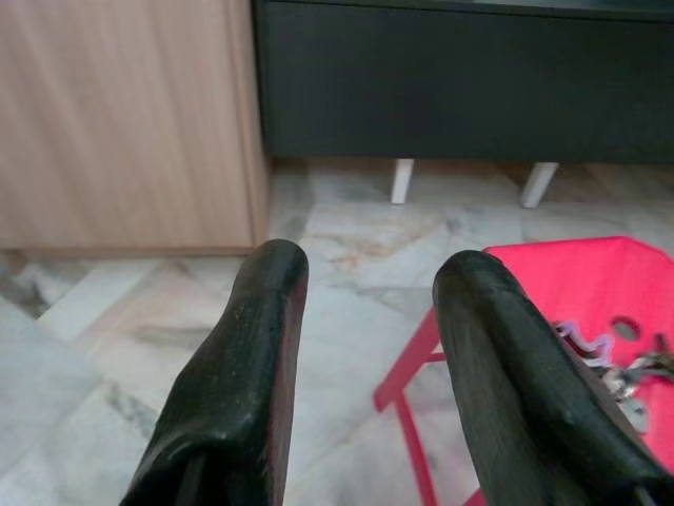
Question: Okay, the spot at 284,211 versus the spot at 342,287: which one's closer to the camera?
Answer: The spot at 342,287 is the nearer one.

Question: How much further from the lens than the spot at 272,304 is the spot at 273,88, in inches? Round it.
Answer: Something like 31 inches.

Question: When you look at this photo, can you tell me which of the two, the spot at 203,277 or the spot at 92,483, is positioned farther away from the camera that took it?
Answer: The spot at 203,277 is the more distant one.

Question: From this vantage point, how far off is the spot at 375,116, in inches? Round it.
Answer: Looks like 36 inches.

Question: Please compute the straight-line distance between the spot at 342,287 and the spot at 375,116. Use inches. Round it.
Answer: Estimated: 15 inches.

